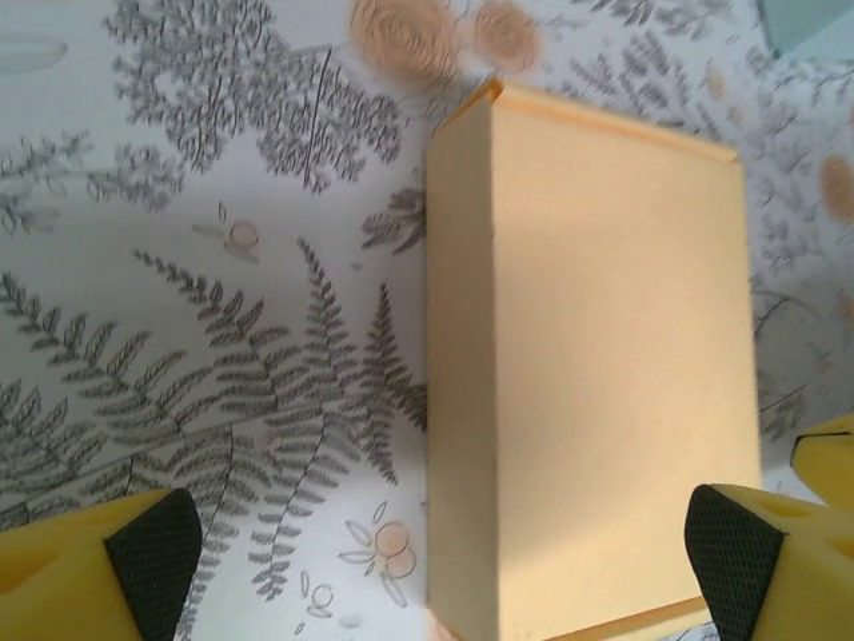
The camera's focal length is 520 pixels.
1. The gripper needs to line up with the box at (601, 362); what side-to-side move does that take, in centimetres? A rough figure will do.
5 cm right, more or less.
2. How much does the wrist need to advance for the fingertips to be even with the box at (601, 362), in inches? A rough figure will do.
Close to 2 in.
